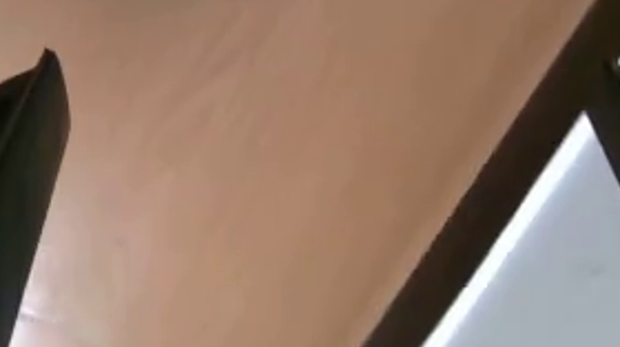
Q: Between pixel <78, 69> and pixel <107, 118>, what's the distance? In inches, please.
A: ~2.1 in
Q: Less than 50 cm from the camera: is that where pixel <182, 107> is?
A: no
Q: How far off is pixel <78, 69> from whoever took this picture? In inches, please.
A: ~26.0 in
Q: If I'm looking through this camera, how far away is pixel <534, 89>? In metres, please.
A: ~0.751 m
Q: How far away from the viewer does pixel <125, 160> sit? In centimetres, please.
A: ~69.9 cm
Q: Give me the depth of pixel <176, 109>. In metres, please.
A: ~0.691 m
